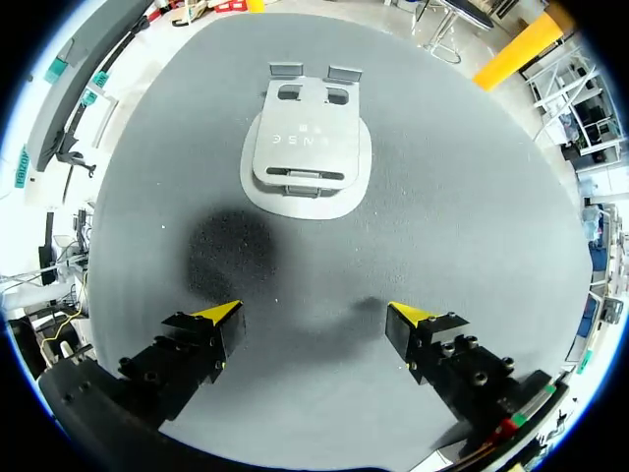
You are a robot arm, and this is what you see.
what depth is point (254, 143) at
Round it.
0.12 m
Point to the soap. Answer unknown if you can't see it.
unknown
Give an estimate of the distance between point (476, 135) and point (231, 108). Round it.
0.21 m
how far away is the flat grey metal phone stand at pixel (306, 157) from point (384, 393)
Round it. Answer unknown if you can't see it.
0.19 m
